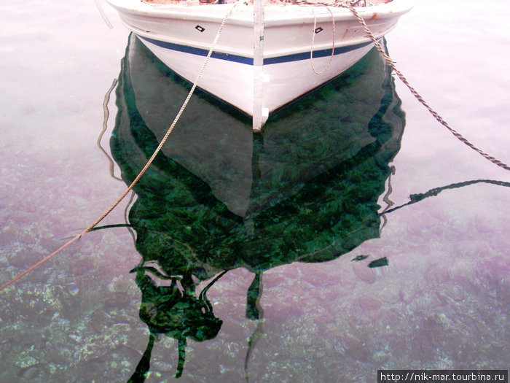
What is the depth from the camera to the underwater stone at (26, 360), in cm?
248.0
